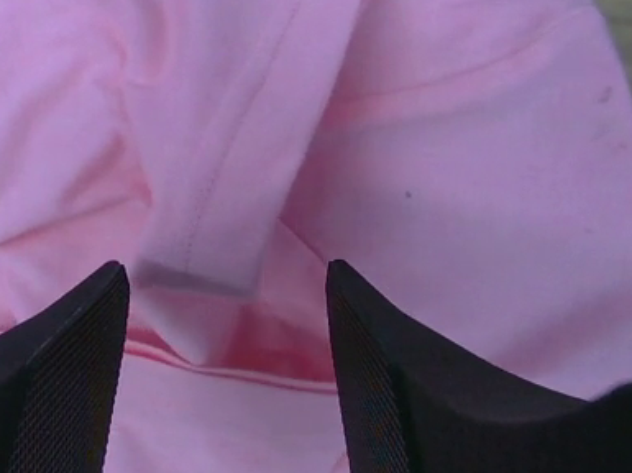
the pink cloth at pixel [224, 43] approach depth from the fingertips: 7 centimetres
